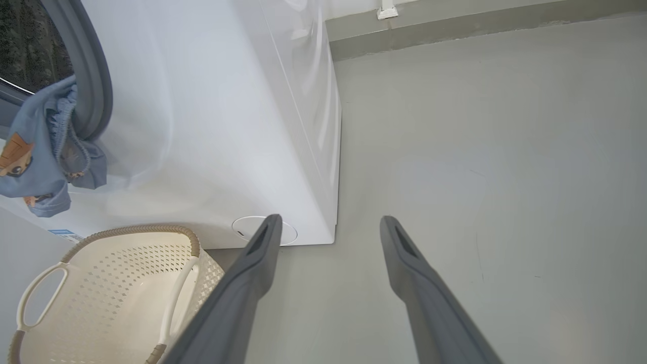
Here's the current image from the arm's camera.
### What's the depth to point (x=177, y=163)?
282mm

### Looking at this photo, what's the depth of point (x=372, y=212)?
450mm

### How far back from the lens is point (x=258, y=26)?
190mm

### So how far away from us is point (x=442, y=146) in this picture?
505mm

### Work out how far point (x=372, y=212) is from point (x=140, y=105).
367mm

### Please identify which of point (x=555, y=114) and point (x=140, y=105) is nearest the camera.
point (x=140, y=105)

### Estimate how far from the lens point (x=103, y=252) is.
437mm

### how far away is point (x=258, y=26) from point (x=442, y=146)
433mm

